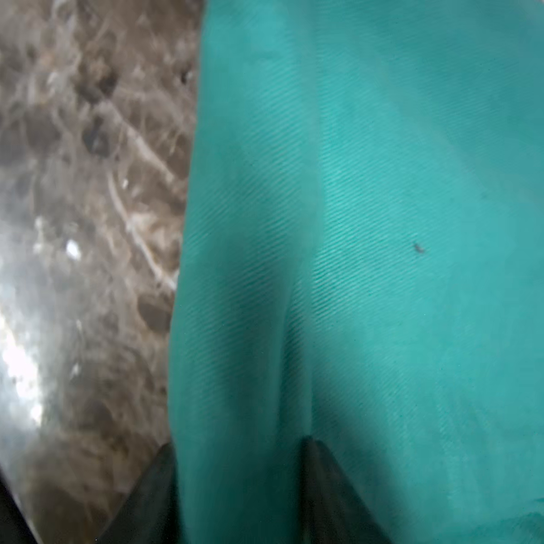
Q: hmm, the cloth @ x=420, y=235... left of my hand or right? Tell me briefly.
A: Right.
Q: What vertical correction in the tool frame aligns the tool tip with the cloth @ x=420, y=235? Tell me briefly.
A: 0.05 m up.
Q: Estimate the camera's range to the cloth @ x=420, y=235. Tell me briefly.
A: 0.11 m.
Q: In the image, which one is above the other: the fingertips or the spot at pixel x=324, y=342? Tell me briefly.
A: The spot at pixel x=324, y=342 appears above the fingertips in the image.
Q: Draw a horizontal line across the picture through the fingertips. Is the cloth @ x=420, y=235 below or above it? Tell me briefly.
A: The cloth @ x=420, y=235 appears above the fingertips in the picture.
